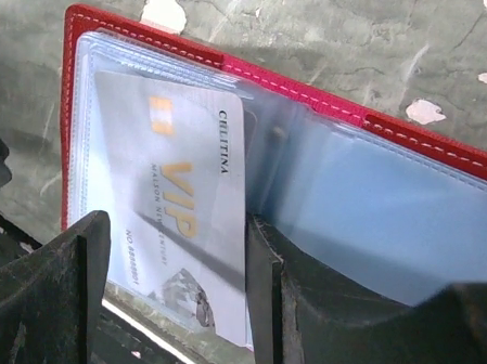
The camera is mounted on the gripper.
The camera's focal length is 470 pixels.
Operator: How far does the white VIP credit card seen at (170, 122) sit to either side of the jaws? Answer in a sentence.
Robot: The lateral move that lines the hand up with the white VIP credit card is 0.001m left.
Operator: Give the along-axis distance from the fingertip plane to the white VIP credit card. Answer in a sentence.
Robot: The white VIP credit card lies ahead of the gripper tips, along the gripper axis, by 0.015m.
